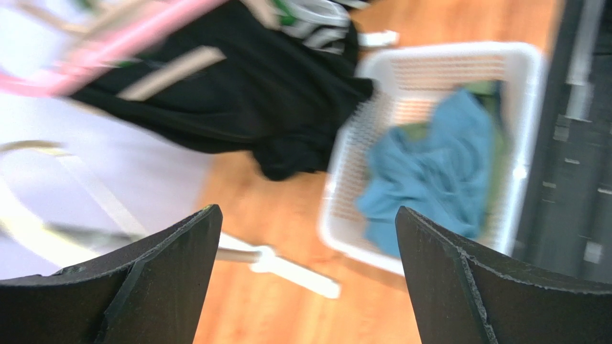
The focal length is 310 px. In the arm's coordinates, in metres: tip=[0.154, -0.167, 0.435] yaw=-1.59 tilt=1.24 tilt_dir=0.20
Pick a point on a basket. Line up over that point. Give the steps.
Basket: pixel (460, 51)
Going straight down, the gripper lands at: (454, 255)
Offset right in the image ≈ 0.060 m
Offset up in the image ≈ 0.293 m
Image right, in the arm's axes = (cos(yaw), sin(yaw)) = (cos(-1.59), sin(-1.59)) = (-0.019, -1.000)
Image up, in the arm's axes = (-sin(yaw), cos(yaw)) = (1.000, -0.019)
Move = offset right · image right + offset up · image up = 0.060 · (-0.019, -1.000) + 0.293 · (1.000, -0.019) = (0.292, -0.066) m
Goal = tip + move = (0.154, -0.167) + (0.292, -0.066) = (0.446, -0.233) m
Length of the move = √(0.292² + (-0.066)²) = 0.299 m
Lined up before the move (within 0.02 m)? 0.299 ≥ 0.02, so no
